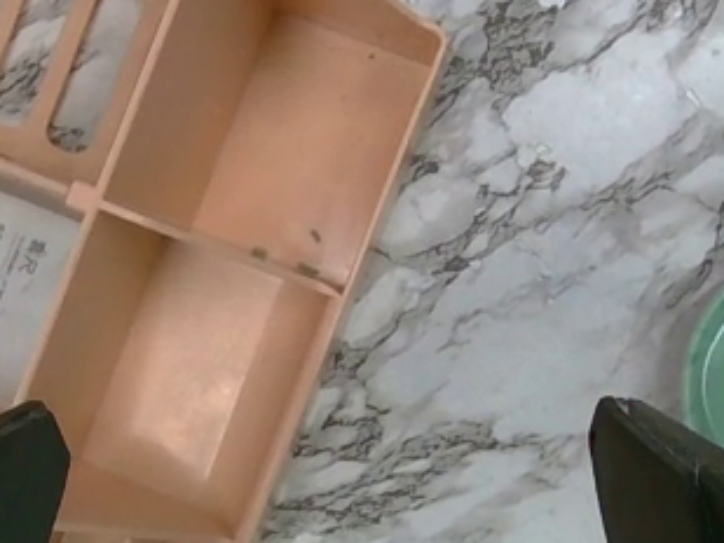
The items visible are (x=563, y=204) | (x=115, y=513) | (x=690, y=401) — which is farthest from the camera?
(x=563, y=204)

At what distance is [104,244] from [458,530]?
0.491 feet

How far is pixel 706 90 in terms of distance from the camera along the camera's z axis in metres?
0.30

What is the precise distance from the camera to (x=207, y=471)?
11.13 inches

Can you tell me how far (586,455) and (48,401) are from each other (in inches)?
6.70

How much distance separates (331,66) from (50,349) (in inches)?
5.40

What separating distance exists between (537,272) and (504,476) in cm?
6.8

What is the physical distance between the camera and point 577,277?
0.30 meters

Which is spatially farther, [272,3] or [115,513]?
[272,3]

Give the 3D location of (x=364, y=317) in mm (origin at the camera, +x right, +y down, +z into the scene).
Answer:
(1, 15, 308)

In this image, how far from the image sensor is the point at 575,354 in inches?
11.90

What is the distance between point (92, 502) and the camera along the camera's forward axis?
250 millimetres

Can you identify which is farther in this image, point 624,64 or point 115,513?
point 624,64

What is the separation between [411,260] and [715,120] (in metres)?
0.11

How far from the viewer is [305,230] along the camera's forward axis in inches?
12.13

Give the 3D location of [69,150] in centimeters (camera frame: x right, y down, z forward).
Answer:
(-10.0, -4.1, 31.7)

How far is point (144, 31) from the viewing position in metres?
0.32

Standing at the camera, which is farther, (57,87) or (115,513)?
(57,87)

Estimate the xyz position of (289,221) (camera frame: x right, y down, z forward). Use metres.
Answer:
(-0.024, -0.017, 0.309)

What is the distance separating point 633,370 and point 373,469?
0.09 metres

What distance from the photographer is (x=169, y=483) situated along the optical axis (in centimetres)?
28.4

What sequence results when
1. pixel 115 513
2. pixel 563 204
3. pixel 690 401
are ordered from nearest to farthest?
1. pixel 115 513
2. pixel 690 401
3. pixel 563 204

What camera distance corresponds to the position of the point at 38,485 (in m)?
0.14
